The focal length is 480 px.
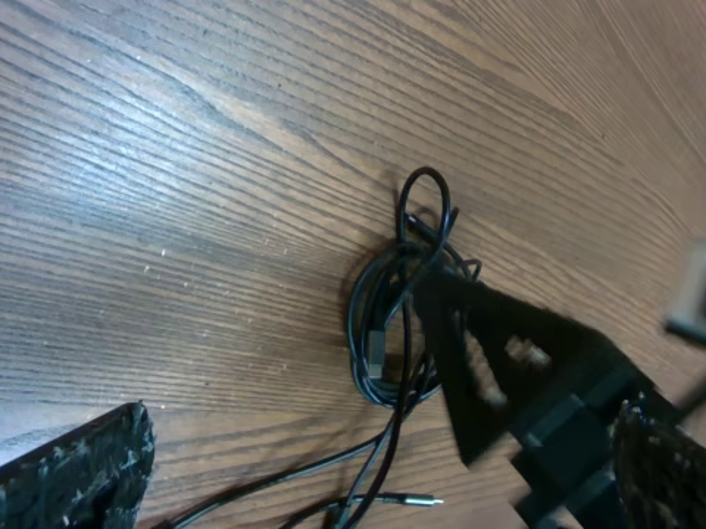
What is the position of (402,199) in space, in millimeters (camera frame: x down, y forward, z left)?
(-43, 312, -33)

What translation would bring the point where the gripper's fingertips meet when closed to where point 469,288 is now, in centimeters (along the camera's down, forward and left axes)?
(-2.4, 9.9, -4.2)

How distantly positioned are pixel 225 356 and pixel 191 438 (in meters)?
0.047

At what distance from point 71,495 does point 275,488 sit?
0.814 ft

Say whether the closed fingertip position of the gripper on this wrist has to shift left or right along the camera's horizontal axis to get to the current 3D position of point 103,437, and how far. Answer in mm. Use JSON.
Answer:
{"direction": "left", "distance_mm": 48}

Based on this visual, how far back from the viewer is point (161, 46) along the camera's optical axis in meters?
0.220

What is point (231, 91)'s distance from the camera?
0.241 meters

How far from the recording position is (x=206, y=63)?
0.232 metres

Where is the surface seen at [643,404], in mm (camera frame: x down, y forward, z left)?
(46, 150, -96)

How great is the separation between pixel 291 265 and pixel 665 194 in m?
0.491

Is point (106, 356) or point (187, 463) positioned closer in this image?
point (106, 356)

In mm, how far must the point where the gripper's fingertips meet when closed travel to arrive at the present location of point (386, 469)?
273

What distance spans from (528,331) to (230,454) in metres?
0.193

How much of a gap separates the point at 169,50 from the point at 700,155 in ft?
2.096

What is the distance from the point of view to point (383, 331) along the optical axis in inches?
12.59

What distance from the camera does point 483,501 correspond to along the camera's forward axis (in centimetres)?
43.4

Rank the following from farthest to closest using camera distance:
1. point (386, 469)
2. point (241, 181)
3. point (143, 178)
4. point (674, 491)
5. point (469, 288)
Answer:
point (386, 469), point (241, 181), point (143, 178), point (469, 288), point (674, 491)

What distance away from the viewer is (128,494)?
9.0 centimetres

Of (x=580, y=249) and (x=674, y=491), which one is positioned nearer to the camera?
(x=674, y=491)

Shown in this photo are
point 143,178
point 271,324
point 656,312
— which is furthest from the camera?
point 656,312

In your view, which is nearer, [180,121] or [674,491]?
[674,491]

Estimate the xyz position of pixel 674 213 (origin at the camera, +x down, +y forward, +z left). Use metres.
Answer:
(-0.063, 0.562, -0.401)

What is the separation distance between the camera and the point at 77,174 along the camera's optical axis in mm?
212

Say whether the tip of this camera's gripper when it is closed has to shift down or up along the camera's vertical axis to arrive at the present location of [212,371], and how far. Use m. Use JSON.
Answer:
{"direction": "down", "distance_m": 0.023}

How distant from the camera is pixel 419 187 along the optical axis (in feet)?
1.055

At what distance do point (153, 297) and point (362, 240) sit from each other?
12.5 cm

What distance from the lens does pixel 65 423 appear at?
8.97 inches
